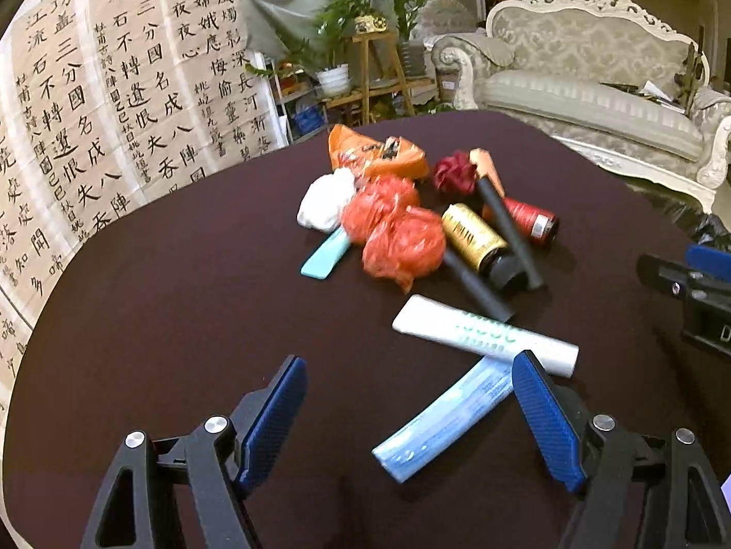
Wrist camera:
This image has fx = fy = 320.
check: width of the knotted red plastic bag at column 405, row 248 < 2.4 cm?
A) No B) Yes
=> A)
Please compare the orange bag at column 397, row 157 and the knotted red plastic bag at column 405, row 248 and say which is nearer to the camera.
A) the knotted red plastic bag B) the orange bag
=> A)
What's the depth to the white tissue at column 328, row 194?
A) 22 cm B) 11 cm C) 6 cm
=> A)
